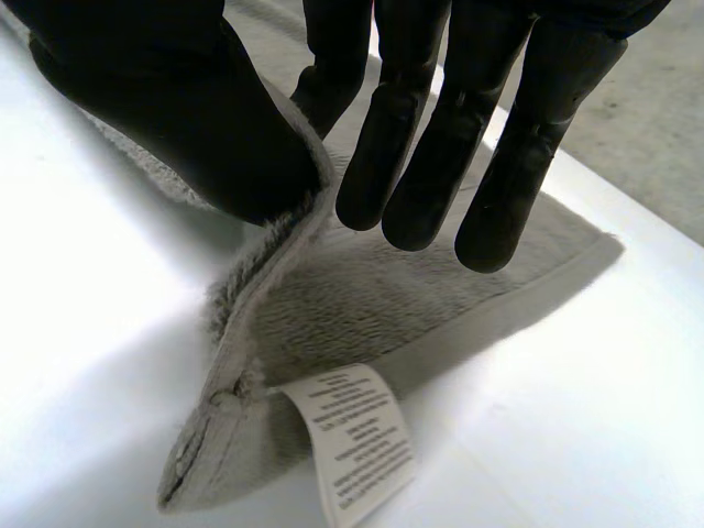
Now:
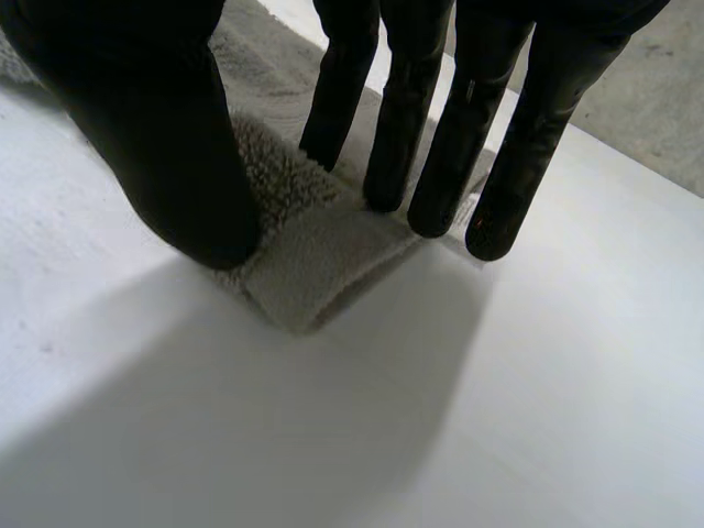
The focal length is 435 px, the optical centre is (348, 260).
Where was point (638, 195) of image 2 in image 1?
out of view
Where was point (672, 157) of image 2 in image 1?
out of view
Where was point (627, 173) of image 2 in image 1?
out of view
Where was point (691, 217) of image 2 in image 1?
out of view
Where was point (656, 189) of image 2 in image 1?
out of view
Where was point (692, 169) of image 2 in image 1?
out of view
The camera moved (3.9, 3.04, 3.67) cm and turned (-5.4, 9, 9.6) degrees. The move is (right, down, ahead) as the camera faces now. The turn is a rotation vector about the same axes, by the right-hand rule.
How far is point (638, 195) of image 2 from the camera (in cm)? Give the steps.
Same point in image 1: out of view, so can't triangulate
Depth by eye ≈ 45.6 cm
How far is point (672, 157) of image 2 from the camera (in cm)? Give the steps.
Same point in image 1: out of view, so can't triangulate
Depth by eye ≈ 51.7 cm
